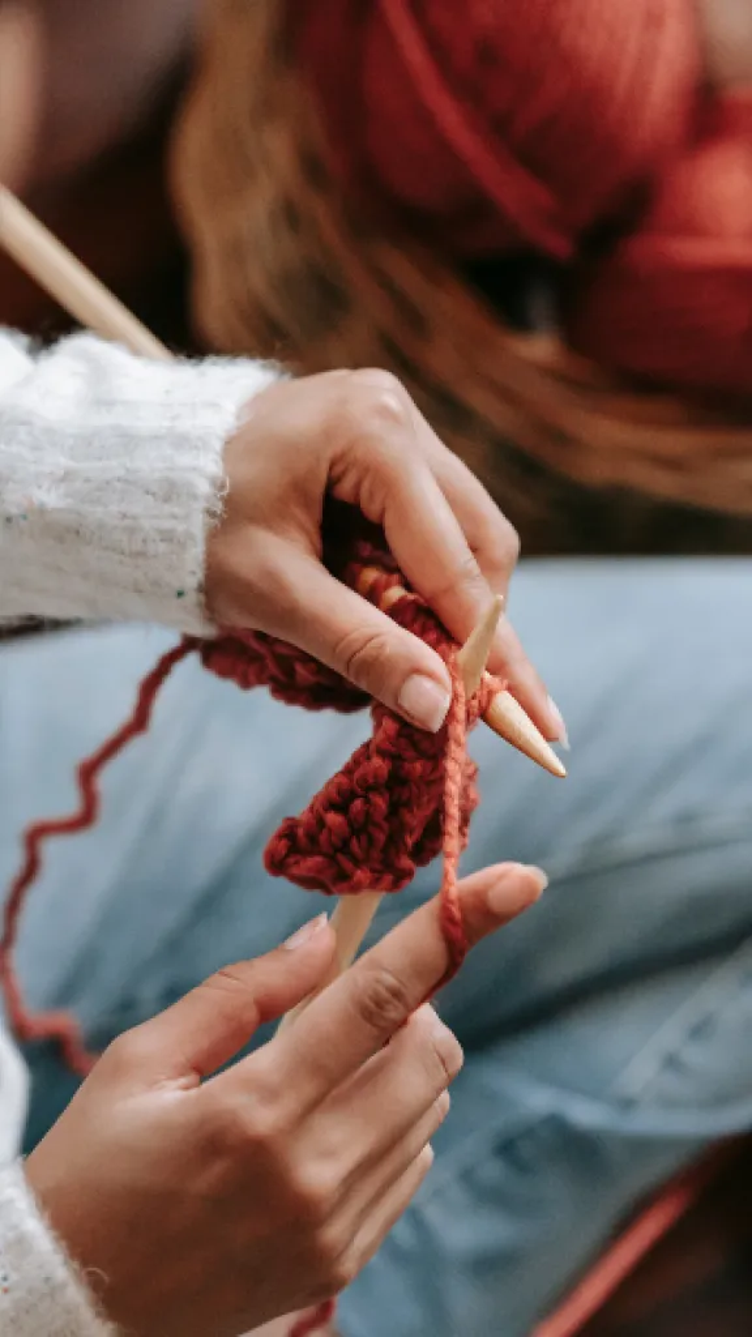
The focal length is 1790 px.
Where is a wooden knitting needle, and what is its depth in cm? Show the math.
Pixel: (368, 904)
Edges: (280, 1028), (500, 599)
Span in the image = sqrt((500 - 280)**2 + (1028 - 599)**2) = 482 px
Physical span ~ 13.0 cm
Depth = focal length * physical span / span in the image = 1790 * 13.0 / 482 = 48.3 cm
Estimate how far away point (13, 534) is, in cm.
49.8
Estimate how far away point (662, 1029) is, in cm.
53.6
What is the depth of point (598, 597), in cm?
62.4
